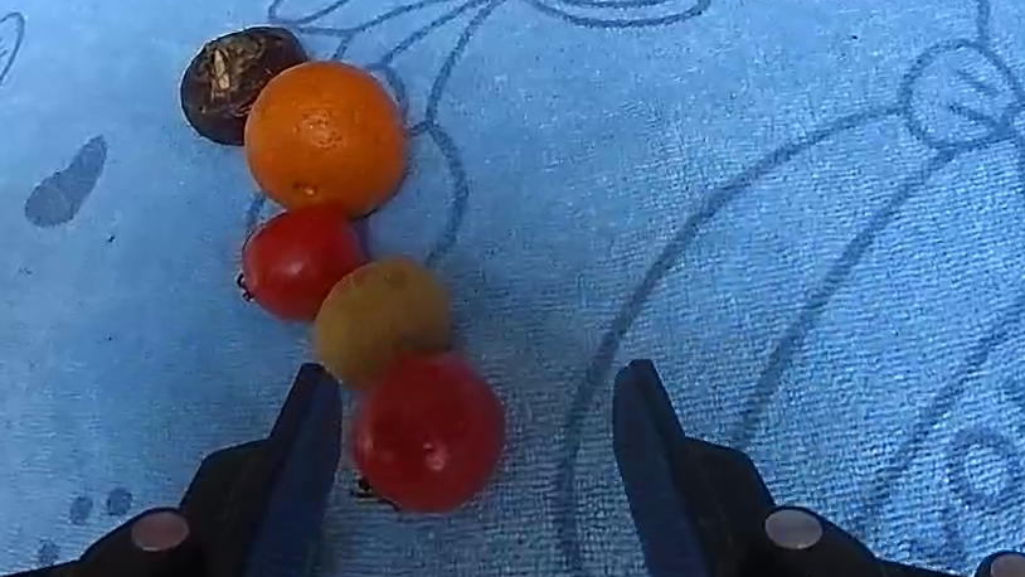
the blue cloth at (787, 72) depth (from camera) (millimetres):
189
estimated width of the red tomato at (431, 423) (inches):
1.0
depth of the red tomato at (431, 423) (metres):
0.128
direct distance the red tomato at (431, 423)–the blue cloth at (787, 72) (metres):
0.129
